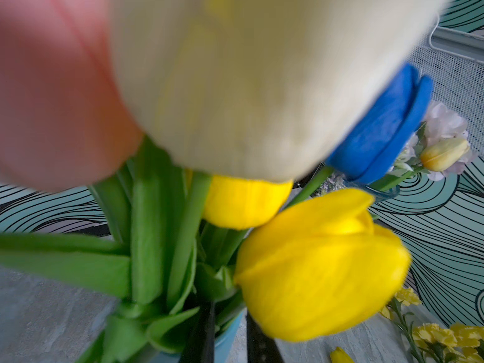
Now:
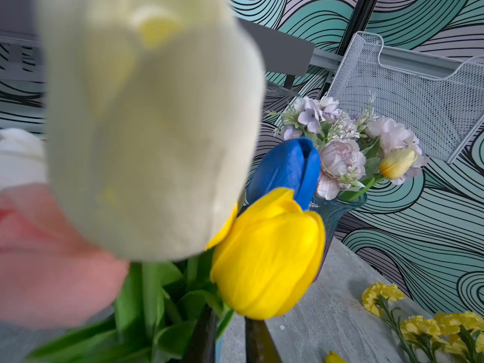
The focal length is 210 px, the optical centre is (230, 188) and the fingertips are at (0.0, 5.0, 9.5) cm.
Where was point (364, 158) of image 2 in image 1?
[415, 138]
